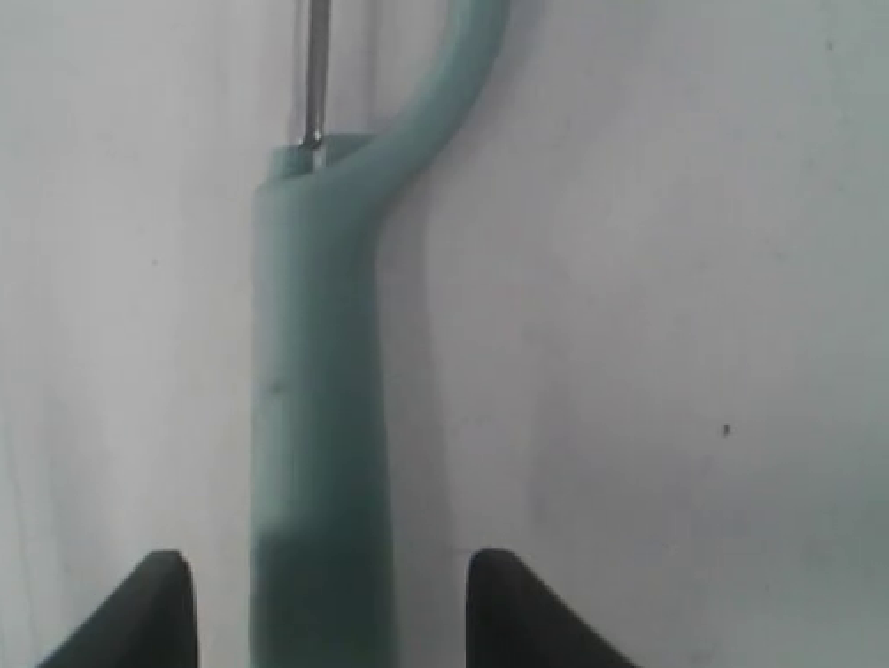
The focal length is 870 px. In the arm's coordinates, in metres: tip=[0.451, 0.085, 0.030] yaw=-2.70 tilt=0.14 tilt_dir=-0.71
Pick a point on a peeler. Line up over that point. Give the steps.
Peeler: pixel (319, 445)
Spot straight below the gripper: (333, 609)
Gap right in the image ≈ -0.003 m
Gap up in the image ≈ 0.025 m
Image right, in the arm's axes = (cos(yaw), sin(yaw)) = (cos(-2.70), sin(-2.70)) = (-0.904, -0.427)
Image up, in the arm's axes = (-sin(yaw), cos(yaw)) = (0.427, -0.904)
Move = gap right × image right + gap up × image up = -0.003 × (-0.904, -0.427) + 0.025 × (0.427, -0.904) = (0.013, -0.021) m
New position = tip + move = (0.451, 0.085) + (0.013, -0.021) = (0.464, 0.064) m
Length of the move = √(0.013² + (-0.021)²) = 0.025 m
Lined up already (within 0.02 m)? 0.025 ≥ 0.02, so no
